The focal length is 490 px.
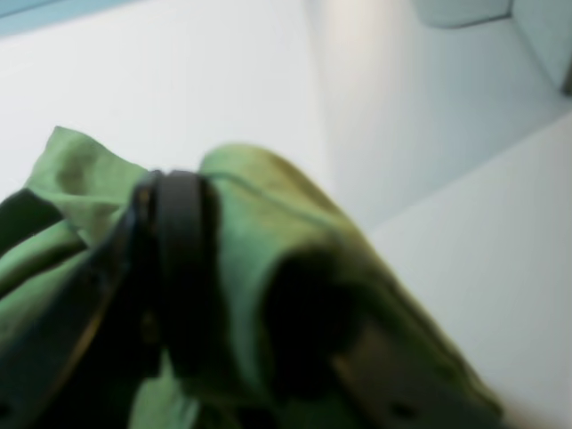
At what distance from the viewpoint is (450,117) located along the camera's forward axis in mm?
356

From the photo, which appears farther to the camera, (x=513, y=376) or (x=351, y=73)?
(x=351, y=73)

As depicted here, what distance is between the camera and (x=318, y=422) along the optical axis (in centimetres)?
7.9

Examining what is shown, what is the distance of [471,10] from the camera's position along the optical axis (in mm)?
426

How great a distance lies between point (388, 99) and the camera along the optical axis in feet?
1.24

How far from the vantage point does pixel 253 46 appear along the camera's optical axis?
452 millimetres

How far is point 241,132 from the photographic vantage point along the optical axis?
381 mm

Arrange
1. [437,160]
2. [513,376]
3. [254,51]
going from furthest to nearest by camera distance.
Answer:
[254,51]
[437,160]
[513,376]

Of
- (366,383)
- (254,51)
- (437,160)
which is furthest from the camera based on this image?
(254,51)

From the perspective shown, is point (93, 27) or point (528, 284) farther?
point (93, 27)

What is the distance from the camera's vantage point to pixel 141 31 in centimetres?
50.4

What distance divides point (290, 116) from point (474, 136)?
0.416 ft

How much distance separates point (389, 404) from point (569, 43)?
332mm

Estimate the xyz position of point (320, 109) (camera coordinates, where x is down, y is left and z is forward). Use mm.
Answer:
(-78, -24, 382)

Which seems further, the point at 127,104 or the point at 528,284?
the point at 127,104

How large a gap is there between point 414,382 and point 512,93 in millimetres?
339

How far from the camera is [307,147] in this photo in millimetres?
359

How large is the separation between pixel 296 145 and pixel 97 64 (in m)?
0.25

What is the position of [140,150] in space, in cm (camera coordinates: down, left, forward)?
(-5.2, 11.9, 38.7)

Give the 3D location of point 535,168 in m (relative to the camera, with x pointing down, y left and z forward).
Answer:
(-0.026, -0.145, 0.319)

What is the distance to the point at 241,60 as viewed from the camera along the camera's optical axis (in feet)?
1.45

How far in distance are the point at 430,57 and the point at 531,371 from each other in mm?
247

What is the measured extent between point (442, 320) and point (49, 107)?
392mm
